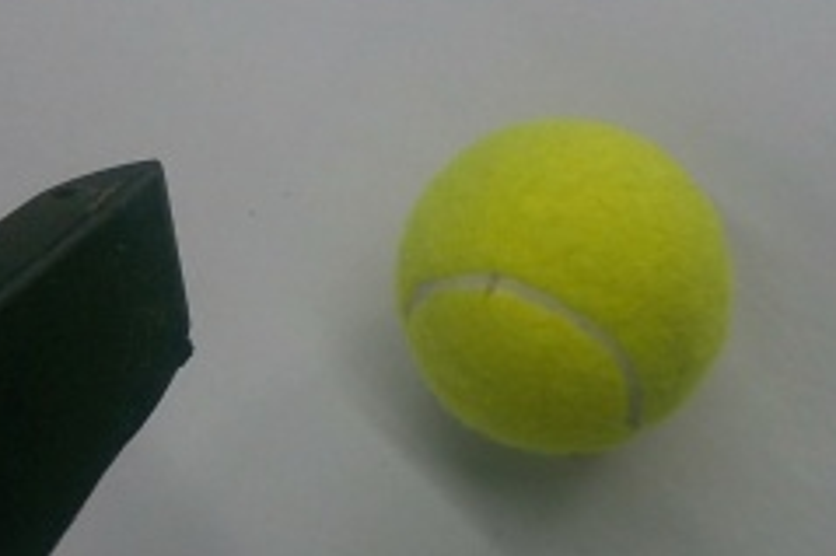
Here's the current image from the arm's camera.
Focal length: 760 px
- Before the grasp: does the yellow-green tennis ball fit within a 5 cm grip aperture? Yes or no?
- No.
